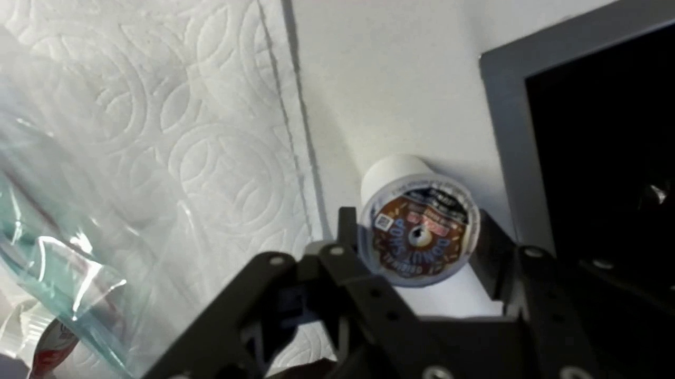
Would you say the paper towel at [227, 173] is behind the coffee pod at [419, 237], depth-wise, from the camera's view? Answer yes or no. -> yes
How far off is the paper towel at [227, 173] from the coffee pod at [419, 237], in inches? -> 3.8in
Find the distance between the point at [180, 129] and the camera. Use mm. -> 180mm
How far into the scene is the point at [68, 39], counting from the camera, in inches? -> 6.4in
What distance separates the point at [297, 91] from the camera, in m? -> 0.175m
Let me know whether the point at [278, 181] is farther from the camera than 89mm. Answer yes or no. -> yes
